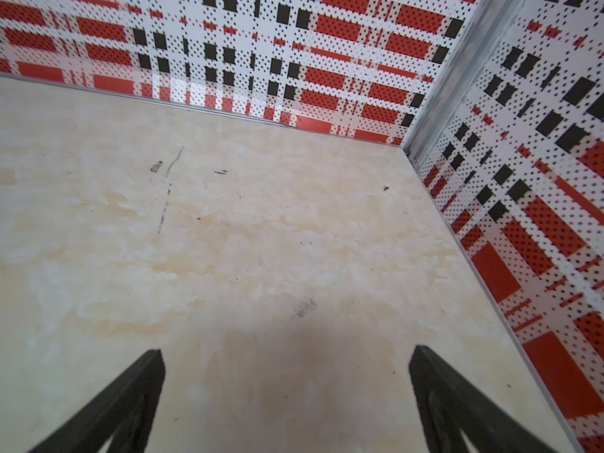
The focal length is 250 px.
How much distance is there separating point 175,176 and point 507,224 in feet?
1.392

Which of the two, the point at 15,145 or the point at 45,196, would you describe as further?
the point at 15,145

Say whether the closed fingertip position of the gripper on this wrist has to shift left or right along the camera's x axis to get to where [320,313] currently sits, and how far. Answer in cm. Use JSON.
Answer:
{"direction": "right", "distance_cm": 2.3}

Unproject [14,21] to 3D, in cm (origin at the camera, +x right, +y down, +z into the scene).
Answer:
(-43.9, -29.1, 34.5)

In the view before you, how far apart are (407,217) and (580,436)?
0.238 meters

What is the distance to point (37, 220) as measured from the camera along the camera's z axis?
0.212 m

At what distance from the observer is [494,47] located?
0.398m

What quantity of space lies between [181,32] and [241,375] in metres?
0.461

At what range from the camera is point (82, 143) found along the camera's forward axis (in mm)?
290

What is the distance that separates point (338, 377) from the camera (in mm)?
197

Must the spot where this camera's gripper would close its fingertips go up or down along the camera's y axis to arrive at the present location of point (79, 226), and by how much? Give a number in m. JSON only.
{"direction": "up", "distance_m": 0.049}

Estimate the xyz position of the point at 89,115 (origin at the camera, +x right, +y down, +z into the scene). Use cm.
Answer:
(-29.8, -14.4, 32.8)

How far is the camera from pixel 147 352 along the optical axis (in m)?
0.085

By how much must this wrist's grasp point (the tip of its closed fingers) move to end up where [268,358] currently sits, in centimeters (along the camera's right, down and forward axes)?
(-1.9, 4.4, 9.6)

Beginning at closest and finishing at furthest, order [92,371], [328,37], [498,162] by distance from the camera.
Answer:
1. [92,371]
2. [498,162]
3. [328,37]

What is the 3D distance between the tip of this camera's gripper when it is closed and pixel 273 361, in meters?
0.107

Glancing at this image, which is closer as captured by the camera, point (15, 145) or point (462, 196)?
point (15, 145)

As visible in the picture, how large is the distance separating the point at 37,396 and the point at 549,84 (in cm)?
55.0

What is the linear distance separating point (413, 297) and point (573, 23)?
342 millimetres

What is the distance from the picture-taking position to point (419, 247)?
31.6 cm

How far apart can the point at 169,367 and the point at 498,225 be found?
1.355 ft

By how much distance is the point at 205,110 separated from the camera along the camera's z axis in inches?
18.02

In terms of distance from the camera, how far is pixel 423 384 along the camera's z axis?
0.310 ft

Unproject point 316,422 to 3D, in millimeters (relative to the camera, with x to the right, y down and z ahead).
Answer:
(9, 124, 174)

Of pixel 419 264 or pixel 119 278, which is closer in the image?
pixel 119 278

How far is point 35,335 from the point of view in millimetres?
160

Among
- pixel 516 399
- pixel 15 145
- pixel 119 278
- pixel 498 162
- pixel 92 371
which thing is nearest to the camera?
pixel 92 371
